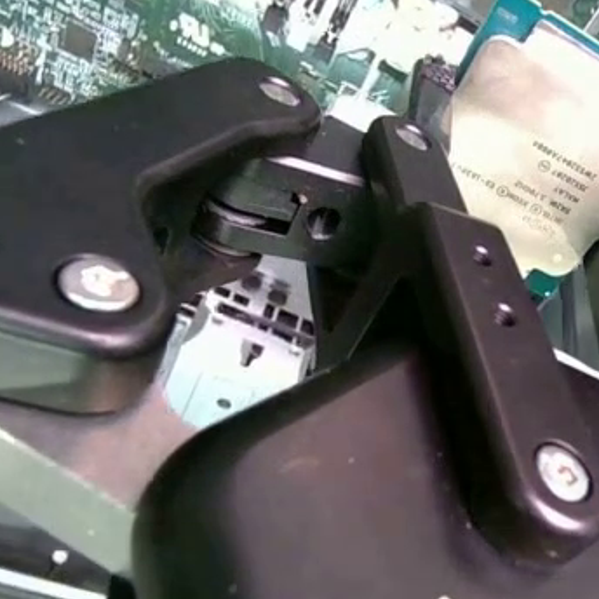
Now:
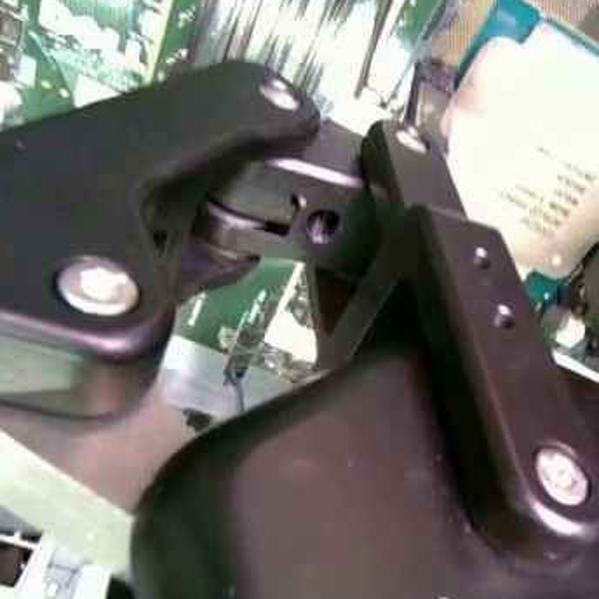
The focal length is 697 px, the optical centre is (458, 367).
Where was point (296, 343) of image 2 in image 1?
hidden
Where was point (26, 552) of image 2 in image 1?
hidden
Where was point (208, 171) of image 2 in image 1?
on the gripper
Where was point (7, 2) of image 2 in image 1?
out of view
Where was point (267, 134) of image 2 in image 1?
on the gripper
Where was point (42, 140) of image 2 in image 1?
on the gripper
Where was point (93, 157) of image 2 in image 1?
on the gripper
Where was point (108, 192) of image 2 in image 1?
on the gripper
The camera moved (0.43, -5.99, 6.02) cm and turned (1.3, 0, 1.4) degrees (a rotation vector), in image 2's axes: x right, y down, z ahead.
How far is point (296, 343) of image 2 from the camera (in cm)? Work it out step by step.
In image 1: hidden, so can't triangulate
Depth by eye: about 18.7 cm
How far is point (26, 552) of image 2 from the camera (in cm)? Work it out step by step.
In image 1: hidden, so can't triangulate
Depth by eye: about 23.6 cm
